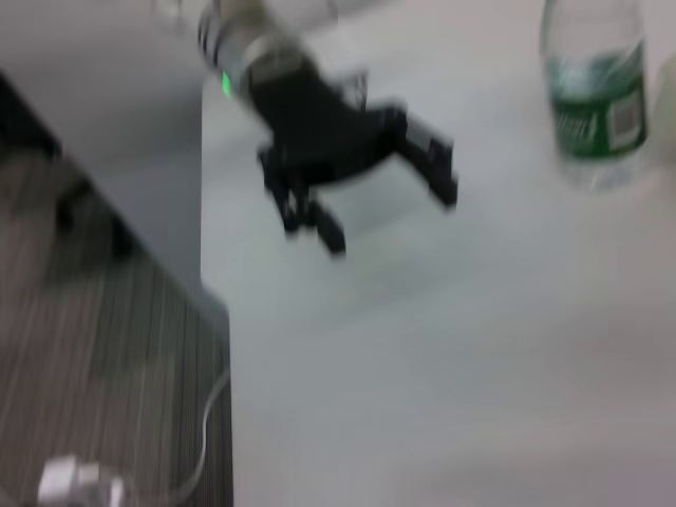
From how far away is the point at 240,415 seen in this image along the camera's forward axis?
415 mm

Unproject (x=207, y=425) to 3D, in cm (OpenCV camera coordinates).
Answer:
(-30.9, 38.3, 144.6)

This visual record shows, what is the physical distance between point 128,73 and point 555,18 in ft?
1.953

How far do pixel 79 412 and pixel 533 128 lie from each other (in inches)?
56.91

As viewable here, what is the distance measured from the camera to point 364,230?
503mm

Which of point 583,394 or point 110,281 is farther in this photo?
point 110,281

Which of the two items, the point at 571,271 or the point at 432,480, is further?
the point at 571,271

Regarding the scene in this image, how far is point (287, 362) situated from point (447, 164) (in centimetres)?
17.2

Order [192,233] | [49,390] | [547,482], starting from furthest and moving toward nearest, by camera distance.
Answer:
[49,390] > [192,233] > [547,482]

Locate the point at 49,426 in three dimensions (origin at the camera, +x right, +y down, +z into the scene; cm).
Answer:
(-73.9, 42.8, 161.2)

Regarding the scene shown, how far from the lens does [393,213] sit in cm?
50.6

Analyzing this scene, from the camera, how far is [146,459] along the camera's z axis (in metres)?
1.436

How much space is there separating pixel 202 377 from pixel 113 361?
1.005 feet

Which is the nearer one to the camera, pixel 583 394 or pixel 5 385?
pixel 583 394

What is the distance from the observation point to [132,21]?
0.770 meters

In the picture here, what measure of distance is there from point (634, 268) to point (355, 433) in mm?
196

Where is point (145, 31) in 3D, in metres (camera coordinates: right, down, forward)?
(-0.242, -0.271, 0.781)

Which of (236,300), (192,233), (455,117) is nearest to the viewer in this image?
(236,300)

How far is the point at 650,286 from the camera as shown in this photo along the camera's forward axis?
381 mm

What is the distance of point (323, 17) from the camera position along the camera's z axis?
81.3cm

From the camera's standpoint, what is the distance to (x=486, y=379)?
0.372 meters

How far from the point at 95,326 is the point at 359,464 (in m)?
1.642

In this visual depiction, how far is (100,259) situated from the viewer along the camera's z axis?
206.9 cm
